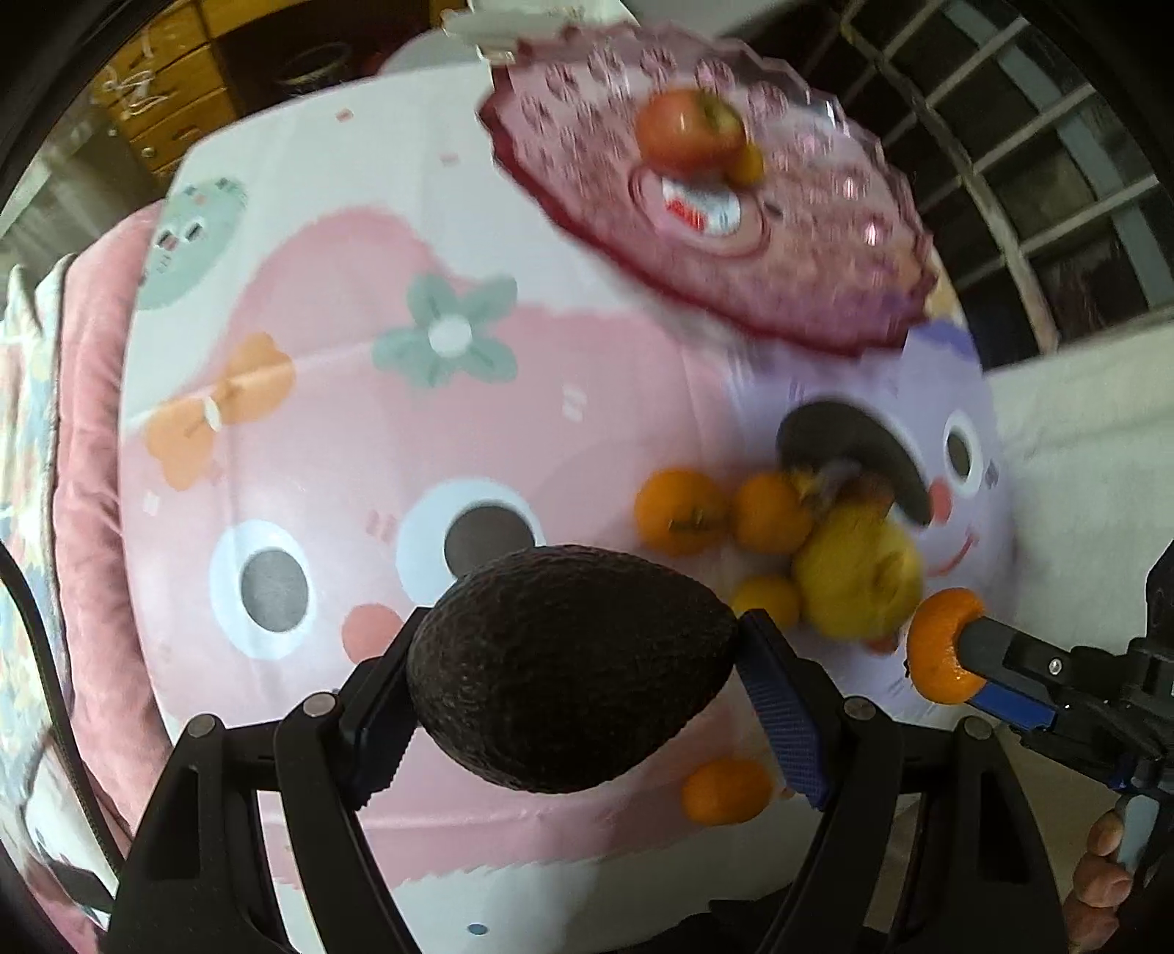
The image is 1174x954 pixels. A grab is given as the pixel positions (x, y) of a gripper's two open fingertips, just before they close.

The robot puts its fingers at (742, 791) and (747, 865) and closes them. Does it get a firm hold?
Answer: No

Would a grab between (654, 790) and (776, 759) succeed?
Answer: Yes

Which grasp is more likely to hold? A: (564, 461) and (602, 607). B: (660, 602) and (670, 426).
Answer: B

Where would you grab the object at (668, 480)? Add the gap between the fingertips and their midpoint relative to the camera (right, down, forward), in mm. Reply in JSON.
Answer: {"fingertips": [[659, 449], [677, 577]], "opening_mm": 60, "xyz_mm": [38, 7, 206]}

